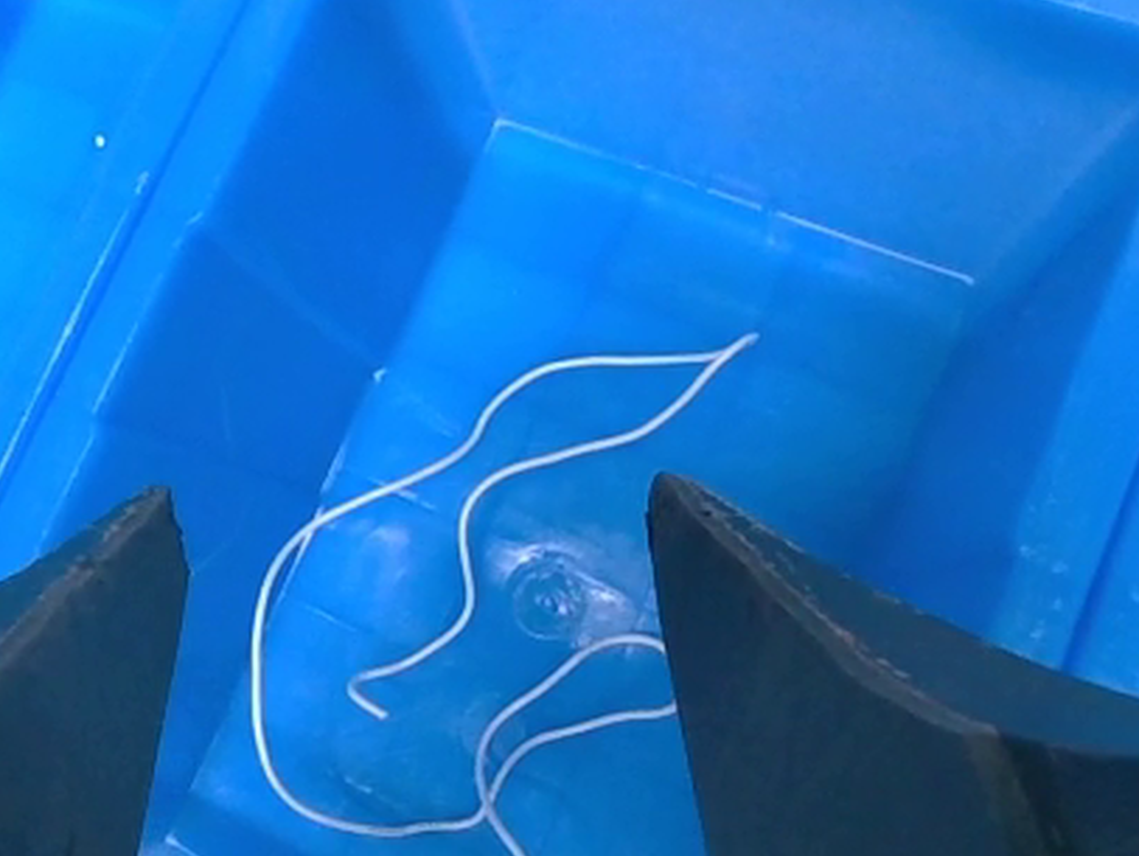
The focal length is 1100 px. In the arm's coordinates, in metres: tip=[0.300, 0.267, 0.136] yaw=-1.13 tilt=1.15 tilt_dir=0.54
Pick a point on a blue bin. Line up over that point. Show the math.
Blue bin: pixel (65, 108)
Where the gripper would land: (541, 575)
Offset right in the picture ≈ -0.137 m
Offset up in the picture ≈ 0.139 m
Picture right, in the arm's axes = (cos(yaw), sin(yaw)) = (cos(-1.13), sin(-1.13)) = (0.427, -0.904)
Picture up, in the arm's axes = (-sin(yaw), cos(yaw)) = (0.904, 0.427)
Move = offset right × picture right + offset up × picture up = -0.137 × (0.427, -0.904) + 0.139 × (0.904, 0.427) = (0.067, 0.183) m
Goal = tip + move = (0.300, 0.267) + (0.067, 0.183) = (0.367, 0.450) m
Length of the move = √(0.067² + 0.183²) = 0.195 m
Lined up before the move (within 0.02 m)? 0.195 ≥ 0.02, so no
